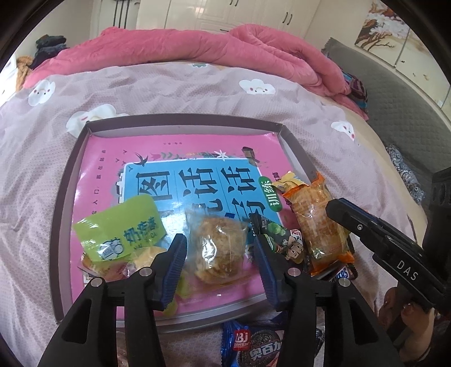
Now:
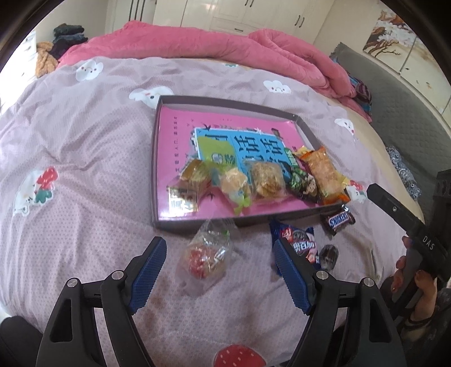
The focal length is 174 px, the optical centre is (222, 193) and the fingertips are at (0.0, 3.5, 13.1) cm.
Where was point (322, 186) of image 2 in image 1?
[314, 243]
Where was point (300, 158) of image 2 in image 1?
[284, 194]
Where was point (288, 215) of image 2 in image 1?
[247, 310]
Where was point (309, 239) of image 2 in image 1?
[279, 338]
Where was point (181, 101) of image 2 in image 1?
[114, 125]
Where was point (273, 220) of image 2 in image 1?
[225, 320]
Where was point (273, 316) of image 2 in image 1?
out of view
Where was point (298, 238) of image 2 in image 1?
[260, 341]
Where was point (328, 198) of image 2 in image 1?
[321, 261]
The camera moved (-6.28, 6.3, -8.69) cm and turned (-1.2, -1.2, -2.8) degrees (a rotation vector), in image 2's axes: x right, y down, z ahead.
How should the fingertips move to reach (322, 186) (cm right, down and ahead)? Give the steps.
In image 1: (314, 243)
Lens distortion: too large to triangulate
Estimated depth ≈ 23.8 cm
Right of the camera ≈ 15.7 cm
Down from the camera ≈ -1.1 cm
From the fingertips = (right, down, depth) − fingertips = (15.7, -1.1, 23.8) − (0.0, 3.5, 13.1) = (15.7, -4.6, 10.7) cm
Between the fingers? no
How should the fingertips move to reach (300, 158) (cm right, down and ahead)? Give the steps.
In image 1: (284, 194)
Lens distortion: too large to triangulate
Estimated depth ≈ 27.2 cm
Right of the camera ≈ 13.5 cm
Down from the camera ≈ -6.0 cm
From the fingertips = (right, down, depth) − fingertips = (13.5, -6.0, 27.2) − (0.0, 3.5, 13.1) = (13.5, -9.5, 14.1) cm
Between the fingers? no
